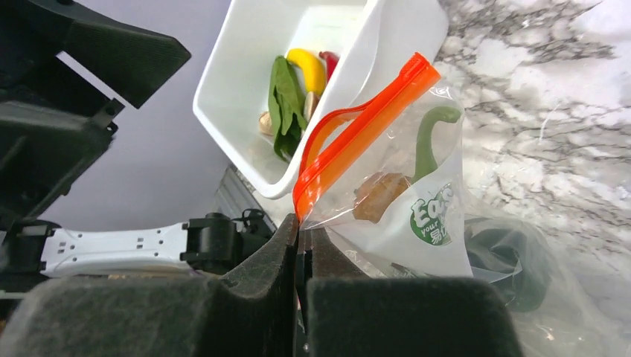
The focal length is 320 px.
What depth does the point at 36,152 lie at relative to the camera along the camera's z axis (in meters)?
0.135

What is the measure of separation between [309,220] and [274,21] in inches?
24.30

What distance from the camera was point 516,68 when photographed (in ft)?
1.072

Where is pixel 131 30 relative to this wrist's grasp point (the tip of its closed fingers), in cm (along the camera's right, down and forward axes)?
(-9.0, -9.6, 1.6)

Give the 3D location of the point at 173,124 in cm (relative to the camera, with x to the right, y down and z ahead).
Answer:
(-30.8, -12.0, 68.6)

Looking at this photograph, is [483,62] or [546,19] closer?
[546,19]

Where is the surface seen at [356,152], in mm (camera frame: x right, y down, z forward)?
(17, -12, 140)

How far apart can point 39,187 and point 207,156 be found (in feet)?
2.031

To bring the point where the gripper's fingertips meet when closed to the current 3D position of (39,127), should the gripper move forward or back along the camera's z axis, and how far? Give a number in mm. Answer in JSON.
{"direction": "back", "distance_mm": 26}

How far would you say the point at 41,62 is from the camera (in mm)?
182

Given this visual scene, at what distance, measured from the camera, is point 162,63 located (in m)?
0.176

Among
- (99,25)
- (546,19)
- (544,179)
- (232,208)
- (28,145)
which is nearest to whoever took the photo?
(28,145)

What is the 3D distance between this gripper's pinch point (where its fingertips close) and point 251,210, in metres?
0.525

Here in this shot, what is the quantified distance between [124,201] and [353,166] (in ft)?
2.350

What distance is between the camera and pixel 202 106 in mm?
619

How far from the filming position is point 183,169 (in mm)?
742

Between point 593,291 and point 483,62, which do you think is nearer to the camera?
point 593,291

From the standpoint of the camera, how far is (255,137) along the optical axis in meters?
0.615

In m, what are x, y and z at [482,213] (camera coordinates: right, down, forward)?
(0.165, 0.033, 0.321)

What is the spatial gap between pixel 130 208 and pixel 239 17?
0.474 meters

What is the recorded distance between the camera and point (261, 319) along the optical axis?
0.048 meters

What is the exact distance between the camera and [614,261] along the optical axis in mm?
242

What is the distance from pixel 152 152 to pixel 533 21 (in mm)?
689

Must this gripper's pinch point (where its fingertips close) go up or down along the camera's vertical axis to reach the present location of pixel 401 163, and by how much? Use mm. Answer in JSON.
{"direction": "up", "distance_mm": 27}

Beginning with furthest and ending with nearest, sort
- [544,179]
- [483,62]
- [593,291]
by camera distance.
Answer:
[483,62], [544,179], [593,291]

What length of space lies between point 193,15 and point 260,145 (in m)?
0.290
